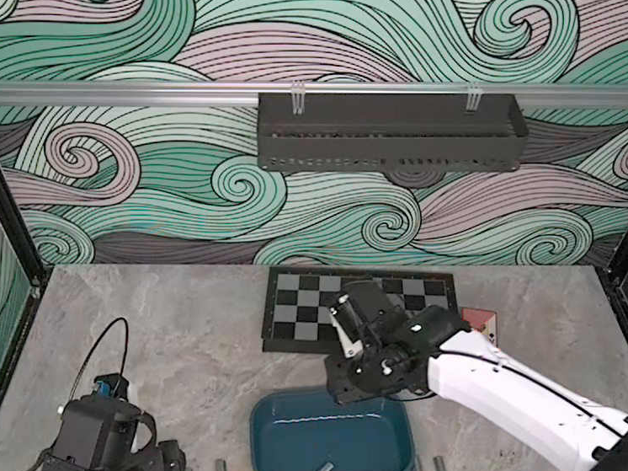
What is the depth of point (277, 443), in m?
0.982
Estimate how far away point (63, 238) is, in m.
1.219
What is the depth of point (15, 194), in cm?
113.4
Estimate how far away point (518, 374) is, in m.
0.565
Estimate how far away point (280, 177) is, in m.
1.120
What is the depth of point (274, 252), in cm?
124.5
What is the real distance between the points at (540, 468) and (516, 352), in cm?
23.5
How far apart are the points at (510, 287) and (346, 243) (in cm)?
33.7
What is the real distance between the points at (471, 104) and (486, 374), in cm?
55.9
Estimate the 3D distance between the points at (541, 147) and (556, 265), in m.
0.297
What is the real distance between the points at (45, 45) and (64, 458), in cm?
69.7
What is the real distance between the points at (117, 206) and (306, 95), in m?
0.425
